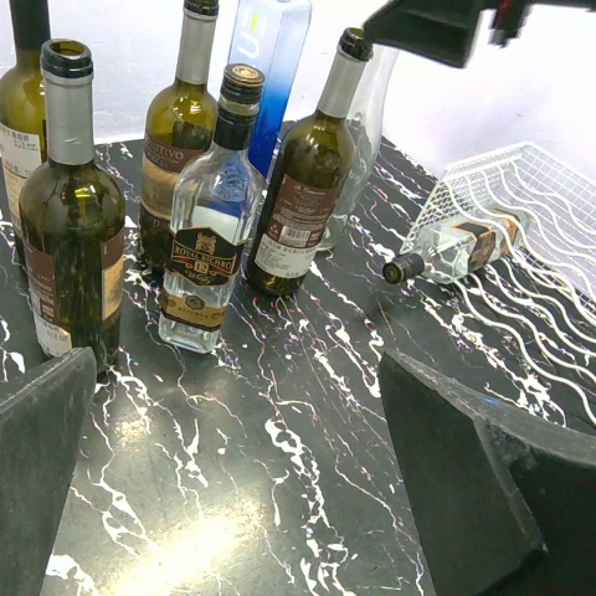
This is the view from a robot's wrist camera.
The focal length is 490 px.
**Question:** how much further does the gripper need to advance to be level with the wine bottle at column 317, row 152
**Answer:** 12.5 in

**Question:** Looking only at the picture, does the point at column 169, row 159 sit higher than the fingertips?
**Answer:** yes

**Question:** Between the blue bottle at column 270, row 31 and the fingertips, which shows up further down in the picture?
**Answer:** the fingertips

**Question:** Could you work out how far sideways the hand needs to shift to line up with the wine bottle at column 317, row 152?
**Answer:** right: 2.8 in

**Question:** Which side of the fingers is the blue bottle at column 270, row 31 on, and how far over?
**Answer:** right: 1.1 in

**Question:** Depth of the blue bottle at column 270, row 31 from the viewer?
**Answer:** 19.1 in

